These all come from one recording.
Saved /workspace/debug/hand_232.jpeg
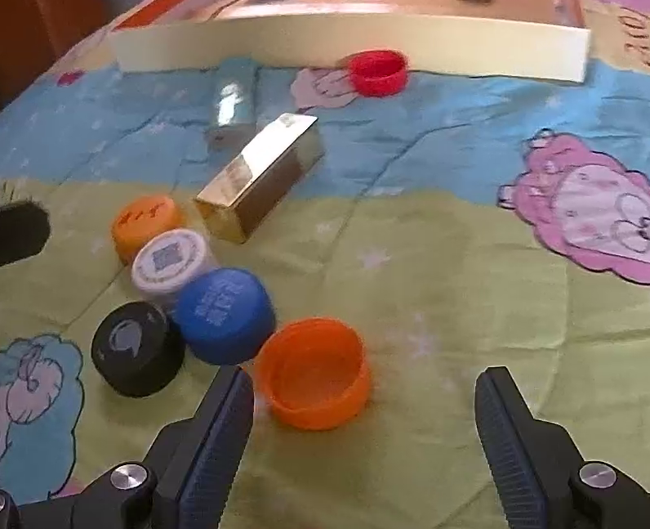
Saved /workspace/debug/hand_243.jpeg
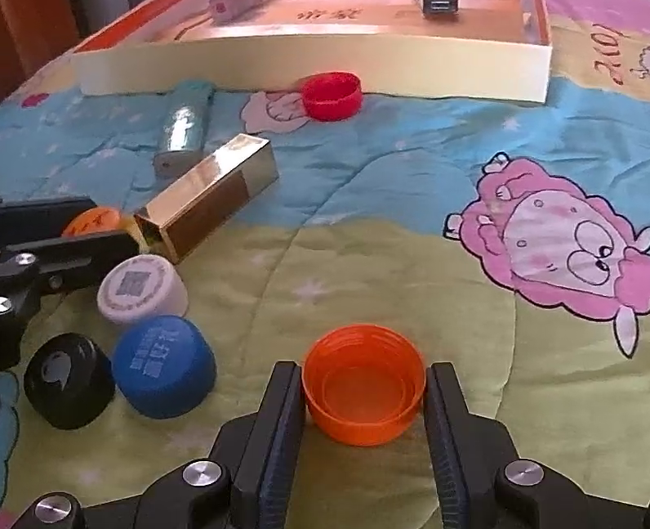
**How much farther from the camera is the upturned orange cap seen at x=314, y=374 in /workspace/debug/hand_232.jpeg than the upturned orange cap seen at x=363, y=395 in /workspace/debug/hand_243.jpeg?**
2 cm

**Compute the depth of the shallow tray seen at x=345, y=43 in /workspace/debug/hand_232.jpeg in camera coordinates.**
around 25 cm

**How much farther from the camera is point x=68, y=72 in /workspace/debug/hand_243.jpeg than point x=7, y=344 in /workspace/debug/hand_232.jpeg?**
18 cm

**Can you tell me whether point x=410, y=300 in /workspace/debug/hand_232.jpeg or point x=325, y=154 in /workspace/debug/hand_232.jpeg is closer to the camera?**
point x=410, y=300 in /workspace/debug/hand_232.jpeg

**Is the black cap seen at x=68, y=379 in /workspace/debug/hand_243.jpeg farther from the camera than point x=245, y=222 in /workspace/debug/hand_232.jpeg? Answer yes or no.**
no

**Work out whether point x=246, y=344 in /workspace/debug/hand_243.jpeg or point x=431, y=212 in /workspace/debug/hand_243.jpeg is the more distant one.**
point x=431, y=212 in /workspace/debug/hand_243.jpeg

